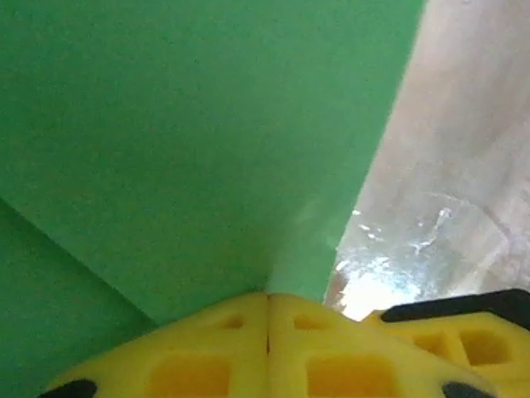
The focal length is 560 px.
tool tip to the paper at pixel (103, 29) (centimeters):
6
